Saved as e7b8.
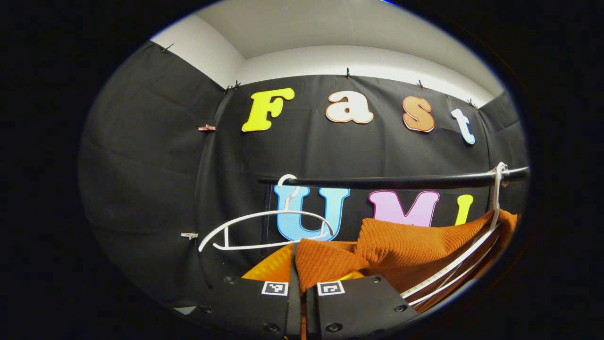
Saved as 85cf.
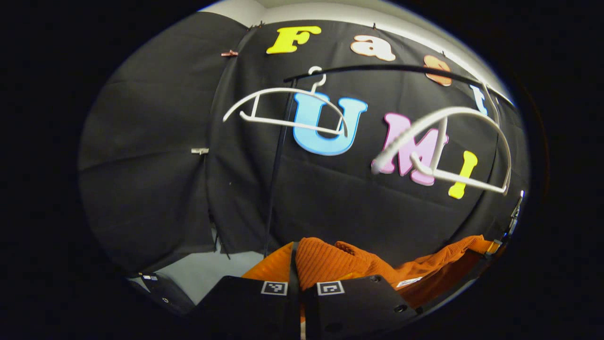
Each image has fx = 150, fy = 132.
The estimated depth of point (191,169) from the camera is 72.4 cm.
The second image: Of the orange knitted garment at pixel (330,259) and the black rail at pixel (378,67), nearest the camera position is the orange knitted garment.
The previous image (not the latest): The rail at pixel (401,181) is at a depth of 14.3 cm.
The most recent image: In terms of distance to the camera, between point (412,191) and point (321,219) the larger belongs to point (321,219).
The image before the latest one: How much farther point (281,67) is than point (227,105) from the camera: 19.7 cm.
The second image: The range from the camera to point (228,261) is 91.5 cm.
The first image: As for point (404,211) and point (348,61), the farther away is point (348,61).
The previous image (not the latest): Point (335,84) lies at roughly 70.5 cm from the camera.
